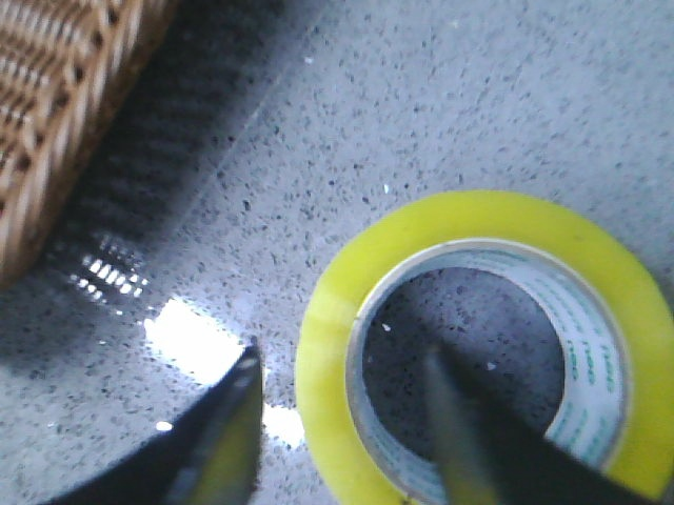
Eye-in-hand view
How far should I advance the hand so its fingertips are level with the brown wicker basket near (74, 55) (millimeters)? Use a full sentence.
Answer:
The remaining forward travel before the fingers are even with the brown wicker basket near (74, 55) is 79 millimeters.
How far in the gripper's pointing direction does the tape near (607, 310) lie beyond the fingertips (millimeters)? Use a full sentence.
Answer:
Depth-wise, along the approach, the tape near (607, 310) lies in front of the fingers by 34 millimeters.
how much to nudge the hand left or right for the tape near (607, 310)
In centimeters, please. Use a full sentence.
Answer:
In the left-right direction, the tape near (607, 310) is displaced from the claw by 7.7 centimeters to the right.
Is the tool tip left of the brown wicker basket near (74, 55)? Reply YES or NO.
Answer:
NO.
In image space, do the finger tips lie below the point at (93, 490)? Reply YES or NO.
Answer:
NO.
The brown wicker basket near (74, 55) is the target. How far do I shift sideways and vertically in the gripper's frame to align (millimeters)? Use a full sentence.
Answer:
The sideways and vertical offset from the gripper's axis to the brown wicker basket near (74, 55) is 85 millimeters to the left and 68 millimeters up.
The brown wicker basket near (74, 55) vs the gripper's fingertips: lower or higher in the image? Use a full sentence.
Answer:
The brown wicker basket near (74, 55) is higher in the image.
